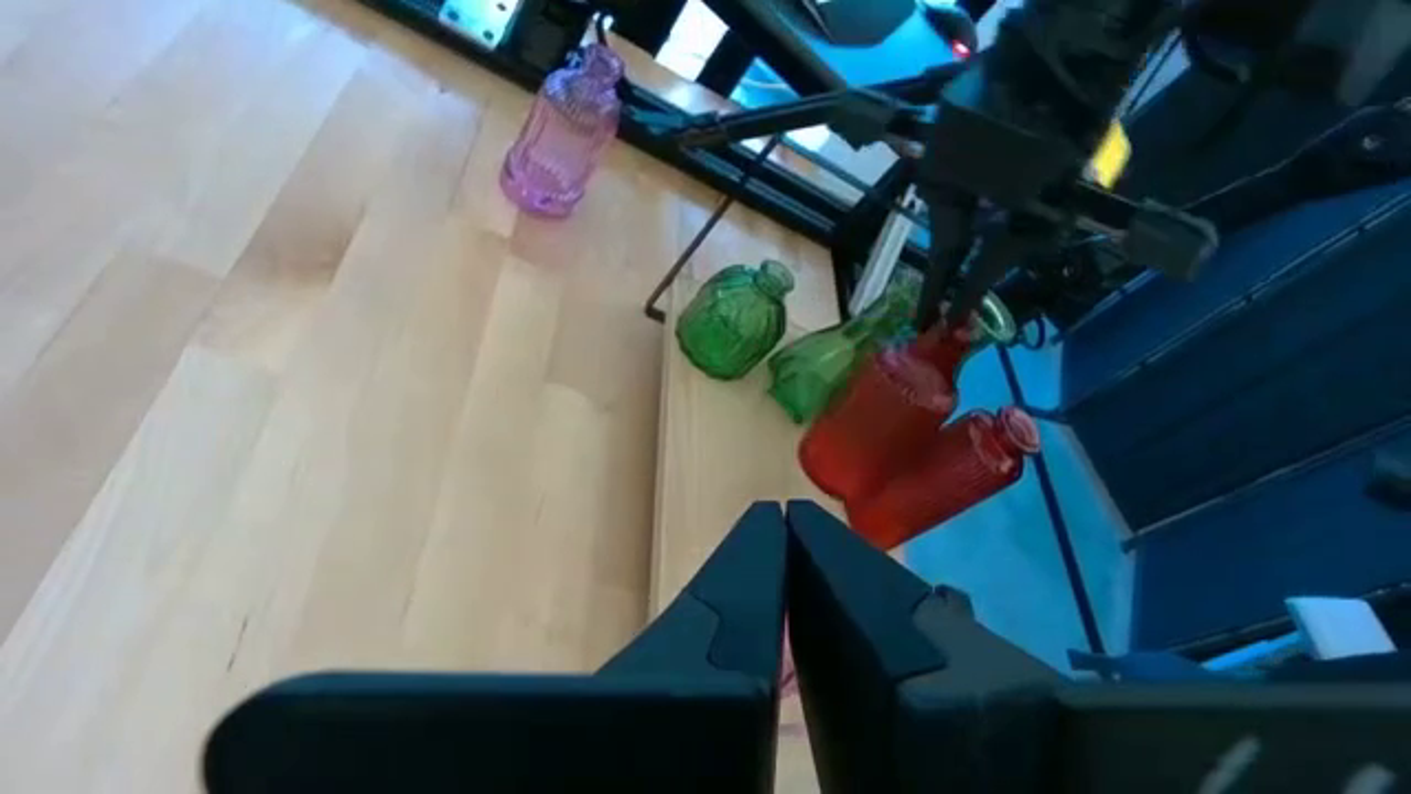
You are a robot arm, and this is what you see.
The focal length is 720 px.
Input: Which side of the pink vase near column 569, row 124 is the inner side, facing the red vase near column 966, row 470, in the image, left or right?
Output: right
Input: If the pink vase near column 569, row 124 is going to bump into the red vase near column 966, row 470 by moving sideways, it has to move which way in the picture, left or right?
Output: right
